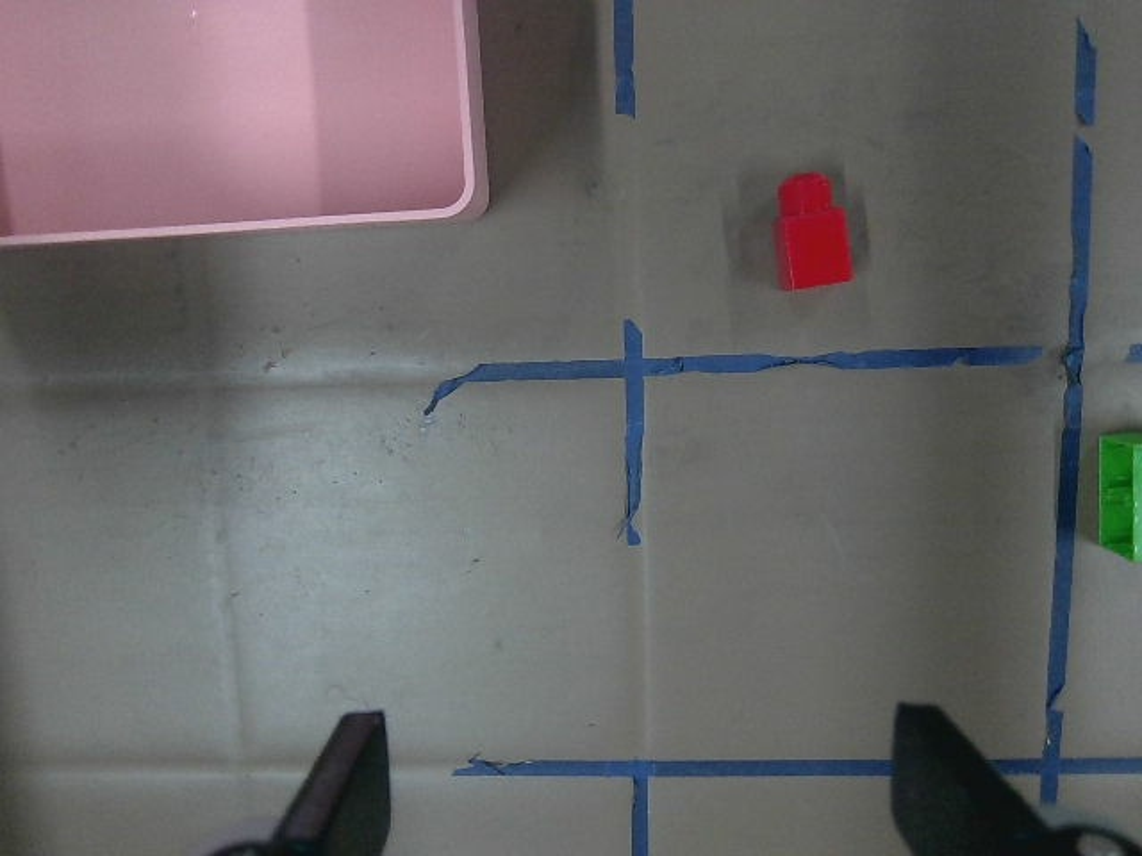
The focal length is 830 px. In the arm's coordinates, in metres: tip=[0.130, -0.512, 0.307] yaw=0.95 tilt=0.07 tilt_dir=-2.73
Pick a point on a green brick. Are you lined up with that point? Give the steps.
Green brick: pixel (1116, 482)
Where the gripper would land: (628, 487)
Offset right in the image ≈ 0.264 m
Offset up in the image ≈ -0.002 m
Image right, in the arm's axes = (cos(yaw), sin(yaw)) = (cos(0.95), sin(0.95)) = (0.582, 0.813)
Image up, in the arm's axes = (-sin(yaw), cos(yaw)) = (-0.813, 0.582)
Move = offset right × image right + offset up × image up = 0.264 × (0.582, 0.813) + (-0.002) × (-0.813, 0.582) = (0.155, 0.213) m
Target = tip + move = (0.130, -0.512) + (0.155, 0.213) = (0.285, -0.299) m
Distance to move = √(0.155² + 0.213²) = 0.263 m
Lined up (within 0.02 m)? 0.263 ≥ 0.02, so no
